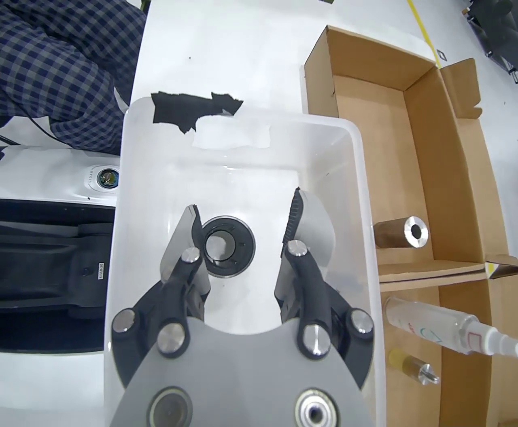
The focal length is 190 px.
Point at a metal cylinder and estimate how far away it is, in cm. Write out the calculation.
Position in the image: (409, 231)
Edge pixels: (401, 218), (401, 247)
Apparent size = 247 - 218 = 29 px
Actual size: about 3.6 cm
Depth = focal length * actual size / apparent size = 190 * 3.6 / 29 = 23.6 cm
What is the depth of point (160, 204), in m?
0.22
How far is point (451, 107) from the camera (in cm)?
26.6
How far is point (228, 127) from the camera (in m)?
0.17
